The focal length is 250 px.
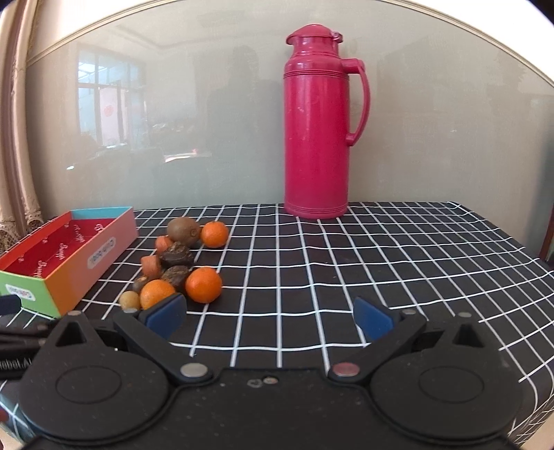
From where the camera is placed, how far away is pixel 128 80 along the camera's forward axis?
0.48 m

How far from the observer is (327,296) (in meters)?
0.28

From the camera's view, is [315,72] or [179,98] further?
[179,98]

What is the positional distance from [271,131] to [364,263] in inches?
14.33

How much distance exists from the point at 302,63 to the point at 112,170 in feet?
1.74

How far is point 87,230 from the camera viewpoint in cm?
42.2

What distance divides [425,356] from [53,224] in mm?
542

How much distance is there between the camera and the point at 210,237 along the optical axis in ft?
1.23

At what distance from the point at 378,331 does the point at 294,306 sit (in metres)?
0.17

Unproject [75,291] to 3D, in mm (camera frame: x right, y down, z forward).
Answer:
(-242, 70, 246)

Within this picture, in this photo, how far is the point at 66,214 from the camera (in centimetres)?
39.3

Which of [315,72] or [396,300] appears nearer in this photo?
[396,300]

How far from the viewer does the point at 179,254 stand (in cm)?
32.4

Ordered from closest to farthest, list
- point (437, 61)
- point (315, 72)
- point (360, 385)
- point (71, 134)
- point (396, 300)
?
point (360, 385) → point (396, 300) → point (315, 72) → point (437, 61) → point (71, 134)

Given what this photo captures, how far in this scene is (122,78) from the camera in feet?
1.56

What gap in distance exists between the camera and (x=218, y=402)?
46 millimetres

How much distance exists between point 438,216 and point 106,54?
2.986ft

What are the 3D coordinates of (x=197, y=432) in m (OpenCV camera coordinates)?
(-0.014, 0.037, 0.037)

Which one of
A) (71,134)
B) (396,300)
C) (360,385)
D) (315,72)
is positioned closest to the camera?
(360,385)

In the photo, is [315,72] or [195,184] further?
[195,184]

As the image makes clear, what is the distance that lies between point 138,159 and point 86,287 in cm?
40.1

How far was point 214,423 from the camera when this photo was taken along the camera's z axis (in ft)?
0.13

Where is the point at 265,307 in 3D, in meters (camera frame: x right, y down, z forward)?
(-0.006, 0.076, 0.264)
